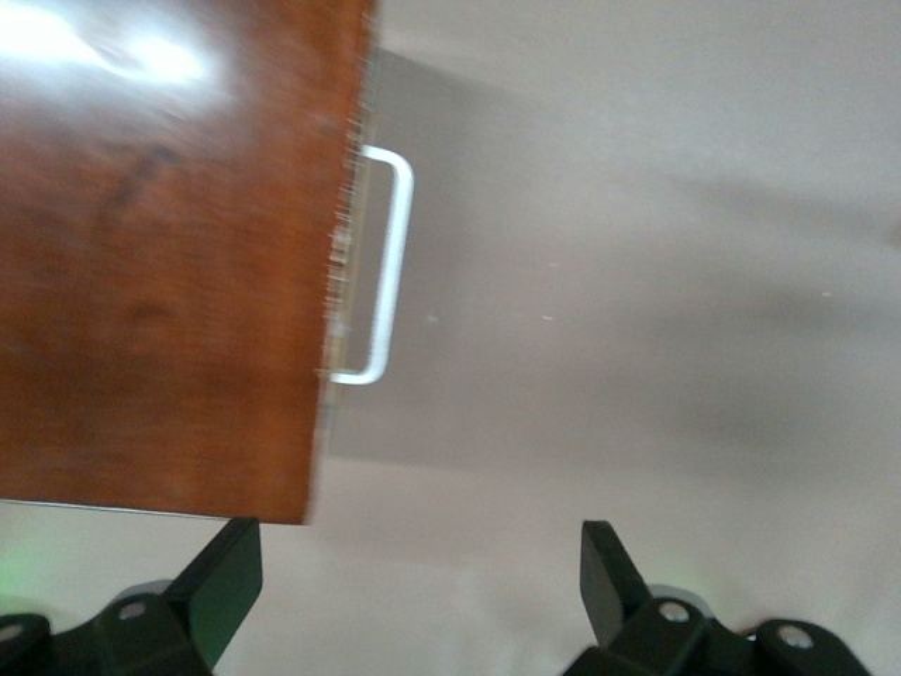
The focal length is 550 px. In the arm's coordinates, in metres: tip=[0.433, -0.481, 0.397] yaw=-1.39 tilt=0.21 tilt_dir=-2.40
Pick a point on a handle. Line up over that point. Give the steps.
Handle: at (387, 268)
Where the gripper would land: (399, 303)
Error right in the picture ≈ -0.011 m
Error up in the picture ≈ 0.037 m
Picture right, in the arm's axes = (cos(yaw), sin(yaw)) = (cos(-1.39), sin(-1.39)) = (0.180, -0.984)
Picture up, in the arm's axes = (-sin(yaw), cos(yaw)) = (0.984, 0.180)
Move = error right × picture right + error up × picture up = -0.011 × (0.180, -0.984) + 0.037 × (0.984, 0.180) = (0.034, 0.017) m
Target = tip + move = (0.433, -0.481) + (0.034, 0.017) = (0.467, -0.464) m
Distance to move = √(0.034² + 0.017²) = 0.038 m
Already lined up (within 0.02 m)? 0.038 ≥ 0.02, so no
